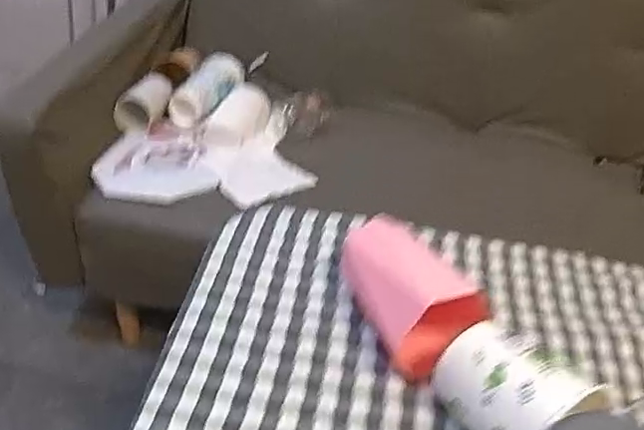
**Does the pink carton surpass 40 millimetres in width? (yes/no)**
yes

**What depth does the camera see the pink carton at? Answer in millimetres. Roughly is fine. Just the number.**
332

